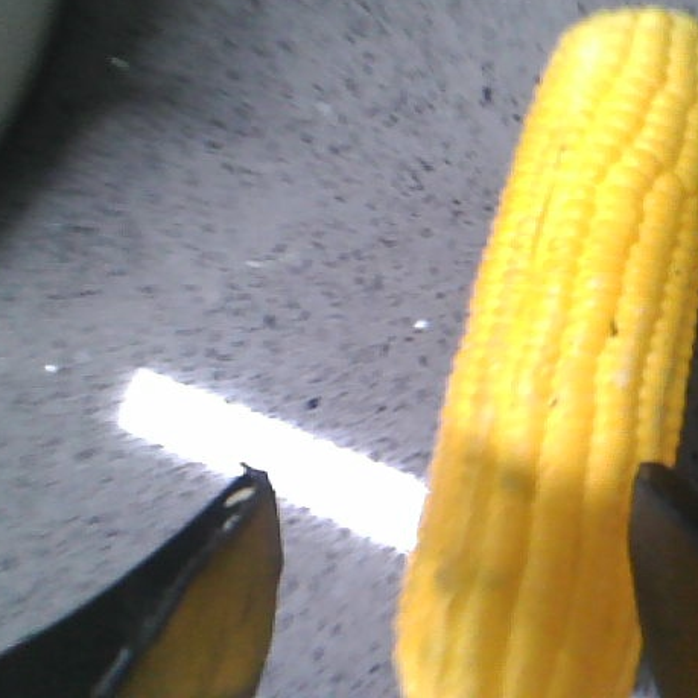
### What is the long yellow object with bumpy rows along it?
It is an ear of corn, or a model of one.

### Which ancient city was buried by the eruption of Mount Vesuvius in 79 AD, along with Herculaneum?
Pompeii

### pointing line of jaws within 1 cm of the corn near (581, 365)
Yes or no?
no

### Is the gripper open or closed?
It is open.

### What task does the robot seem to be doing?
It seems to be reaching down to pick something up from a speckled grey surface.

